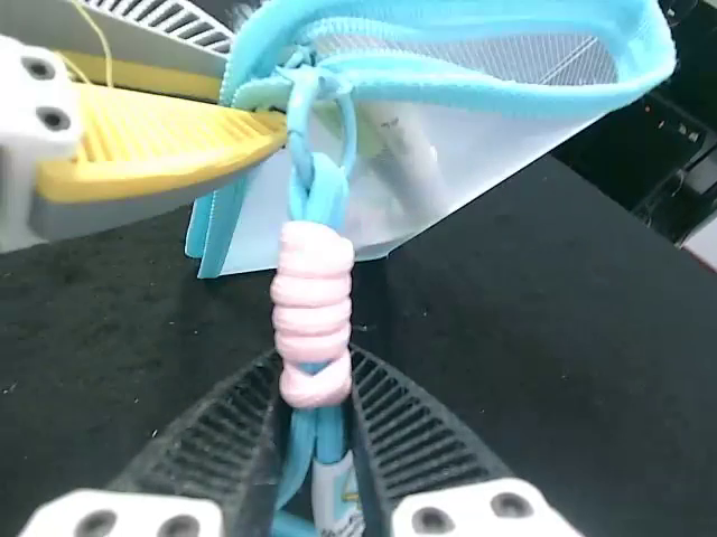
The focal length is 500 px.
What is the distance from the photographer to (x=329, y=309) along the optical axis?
0.107 metres

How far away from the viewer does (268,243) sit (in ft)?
0.851

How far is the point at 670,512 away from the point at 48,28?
1.129 ft

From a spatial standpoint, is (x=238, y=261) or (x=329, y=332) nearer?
(x=329, y=332)

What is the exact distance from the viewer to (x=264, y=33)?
0.480ft

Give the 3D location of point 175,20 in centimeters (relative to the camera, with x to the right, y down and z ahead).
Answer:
(-6.1, -7.8, 15.9)

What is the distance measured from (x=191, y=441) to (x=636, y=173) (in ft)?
5.364

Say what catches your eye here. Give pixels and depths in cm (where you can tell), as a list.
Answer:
- pink wrap [314, 376]: 10.9 cm
- pouch [483, 124]

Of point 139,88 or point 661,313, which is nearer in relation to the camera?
point 139,88

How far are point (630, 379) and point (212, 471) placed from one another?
0.982 feet

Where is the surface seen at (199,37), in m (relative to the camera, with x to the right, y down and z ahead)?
(-0.055, -0.076, 0.166)

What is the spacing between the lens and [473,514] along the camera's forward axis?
75 millimetres

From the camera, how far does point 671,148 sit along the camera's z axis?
1.395m

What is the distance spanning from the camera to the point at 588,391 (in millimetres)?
301

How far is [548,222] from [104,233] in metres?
0.299

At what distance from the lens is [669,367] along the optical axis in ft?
1.082

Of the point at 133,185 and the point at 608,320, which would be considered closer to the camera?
the point at 133,185

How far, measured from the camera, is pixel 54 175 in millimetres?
89
